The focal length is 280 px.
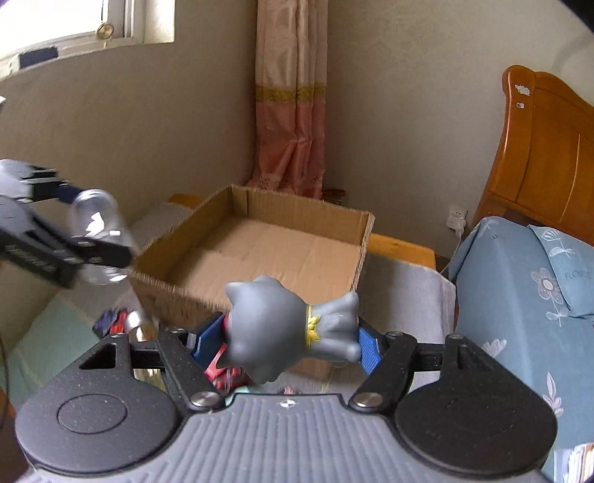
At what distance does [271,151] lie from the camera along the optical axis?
91.6cm

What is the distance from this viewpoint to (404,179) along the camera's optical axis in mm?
1088

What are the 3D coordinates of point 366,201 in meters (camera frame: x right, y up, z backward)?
(0.353, 0.248, -1.222)

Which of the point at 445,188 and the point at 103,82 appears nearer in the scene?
the point at 103,82

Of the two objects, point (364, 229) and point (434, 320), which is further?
point (364, 229)

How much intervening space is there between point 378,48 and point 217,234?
96.0 centimetres

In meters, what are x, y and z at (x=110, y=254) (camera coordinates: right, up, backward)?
(-0.125, 0.000, -0.164)

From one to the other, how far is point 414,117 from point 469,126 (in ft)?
0.774

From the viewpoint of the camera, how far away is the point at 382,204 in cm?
119.9

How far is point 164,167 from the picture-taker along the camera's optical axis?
1.951 ft

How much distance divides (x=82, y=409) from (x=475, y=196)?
130.8 cm

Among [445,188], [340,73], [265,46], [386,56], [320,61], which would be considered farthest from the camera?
[445,188]

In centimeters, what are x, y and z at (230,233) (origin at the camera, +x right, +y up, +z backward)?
(-9.7, 3.5, -44.8)

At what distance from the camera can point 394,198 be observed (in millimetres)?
1160

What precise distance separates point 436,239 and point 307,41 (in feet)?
3.322

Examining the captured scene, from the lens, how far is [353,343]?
117mm

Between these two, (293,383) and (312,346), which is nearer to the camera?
(312,346)

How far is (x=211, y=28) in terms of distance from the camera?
52.5cm

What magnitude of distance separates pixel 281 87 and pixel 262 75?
80 millimetres

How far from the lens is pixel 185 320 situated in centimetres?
29.3

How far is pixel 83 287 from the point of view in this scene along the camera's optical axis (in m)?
0.349

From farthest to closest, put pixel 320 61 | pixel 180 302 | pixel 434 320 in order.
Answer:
pixel 320 61, pixel 434 320, pixel 180 302

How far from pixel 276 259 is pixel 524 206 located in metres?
0.966
